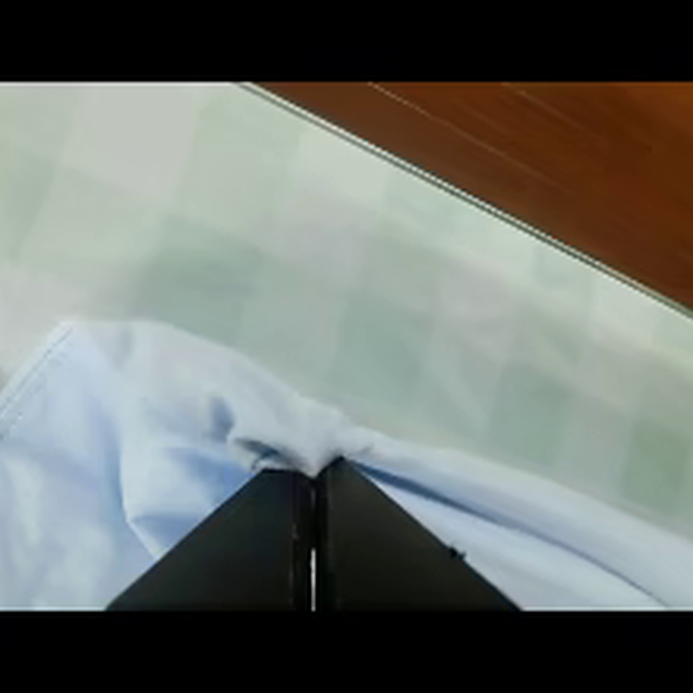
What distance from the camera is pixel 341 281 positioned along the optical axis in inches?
11.56

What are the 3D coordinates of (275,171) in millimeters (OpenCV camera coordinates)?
(-27, -66, 287)

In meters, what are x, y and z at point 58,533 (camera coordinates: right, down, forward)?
(-0.093, 0.061, 0.241)

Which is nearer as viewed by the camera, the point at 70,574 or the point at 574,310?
the point at 70,574

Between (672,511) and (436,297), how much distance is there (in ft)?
0.515

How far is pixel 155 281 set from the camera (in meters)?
0.264

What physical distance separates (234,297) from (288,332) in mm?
24

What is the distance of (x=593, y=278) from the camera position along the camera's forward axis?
0.345m

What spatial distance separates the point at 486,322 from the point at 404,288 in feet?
0.133

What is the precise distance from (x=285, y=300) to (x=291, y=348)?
0.018m

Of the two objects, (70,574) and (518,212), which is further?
(518,212)

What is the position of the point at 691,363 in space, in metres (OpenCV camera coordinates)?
(0.165, 0.008, 0.366)

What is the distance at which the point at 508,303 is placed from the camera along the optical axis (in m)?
0.324

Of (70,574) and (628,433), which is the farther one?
(628,433)

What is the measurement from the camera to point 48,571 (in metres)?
0.238

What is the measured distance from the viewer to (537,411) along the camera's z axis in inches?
12.84

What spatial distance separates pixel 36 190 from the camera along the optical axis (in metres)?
0.250

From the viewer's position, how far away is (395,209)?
307 millimetres

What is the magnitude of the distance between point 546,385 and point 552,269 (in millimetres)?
52

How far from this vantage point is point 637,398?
1.150ft

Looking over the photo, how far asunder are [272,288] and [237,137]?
58 mm
